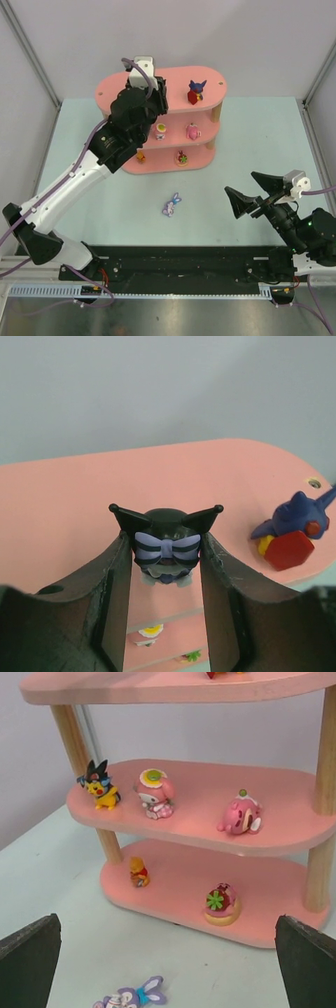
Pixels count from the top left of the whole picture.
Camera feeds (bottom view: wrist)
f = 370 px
which way to nudge the arm for the yellow-black toy @ 99,784, left or right

Left

Lateral offset direction of the white-pink toy @ 157,792 relative to the TCP: left or right?

Left

What is the remaining forward travel for the fingers to reach the red-pink toy @ 224,903? Answer in cm. Roughly is fine.

22 centimetres

